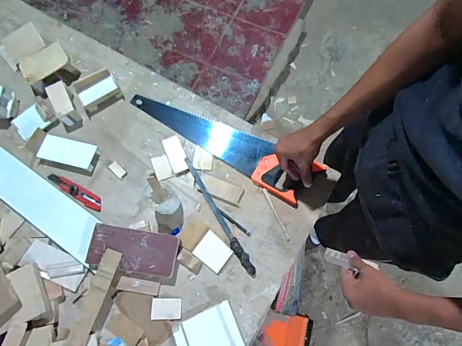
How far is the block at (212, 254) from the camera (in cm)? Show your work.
Opposite edges: (200, 241), (226, 262)
Real size ≈ 7.9 cm
Size in the image = sqrt((226 - 200)^2 + (262 - 241)^2) = 33 px
Focal length ≈ 300 px
Distance = focal length * real size / size in the image = 300 * 7.9 / 33 = 71.8 cm
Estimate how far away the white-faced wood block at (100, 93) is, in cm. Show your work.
Opposite edges: (74, 98), (113, 76)
Real size ≈ 11.8 cm
Size in the image = sqrt((113 - 74)^2 + (98 - 76)^2) = 45 px
Distance = focal length * real size / size in the image = 300 * 11.8 / 45 = 78.7 cm
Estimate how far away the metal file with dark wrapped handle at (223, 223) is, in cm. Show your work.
Opposite edges: (185, 161), (256, 276)
Real size ≈ 31.9 cm
Size in the image = sqrt((256 - 185)^2 + (276 - 161)^2) = 135 px
Distance = focal length * real size / size in the image = 300 * 31.9 / 135 = 70.9 cm
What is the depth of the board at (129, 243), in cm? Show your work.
Opposite edges: (90, 243), (176, 257)
Real size ≈ 19.7 cm
Size in the image = sqrt((176 - 90)^2 + (257 - 243)^2) = 87 px
Distance = focal length * real size / size in the image = 300 * 19.7 / 87 = 67.9 cm
